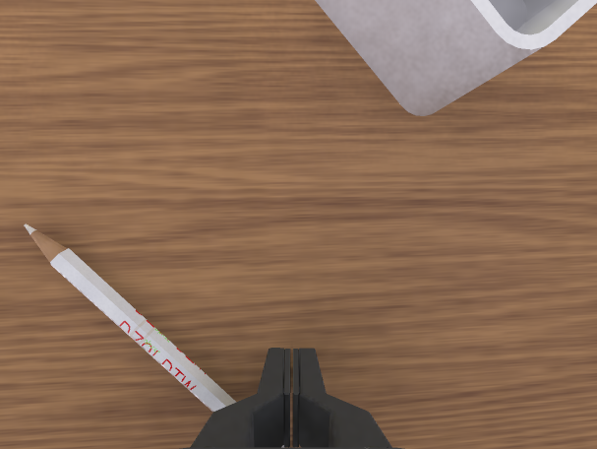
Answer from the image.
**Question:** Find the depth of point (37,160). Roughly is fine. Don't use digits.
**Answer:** Thirteen centimetres.

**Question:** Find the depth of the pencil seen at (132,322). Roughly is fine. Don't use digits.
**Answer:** Twelve centimetres.

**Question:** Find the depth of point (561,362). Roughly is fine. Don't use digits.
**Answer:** Fourteen centimetres.

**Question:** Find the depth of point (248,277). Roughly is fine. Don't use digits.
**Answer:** Thirteen centimetres.

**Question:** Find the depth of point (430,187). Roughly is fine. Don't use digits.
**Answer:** Fourteen centimetres.

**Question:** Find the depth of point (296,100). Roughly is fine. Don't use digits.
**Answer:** Thirteen centimetres.

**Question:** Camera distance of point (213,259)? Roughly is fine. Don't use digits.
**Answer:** Thirteen centimetres.

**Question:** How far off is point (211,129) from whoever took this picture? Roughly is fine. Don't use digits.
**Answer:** Thirteen centimetres.

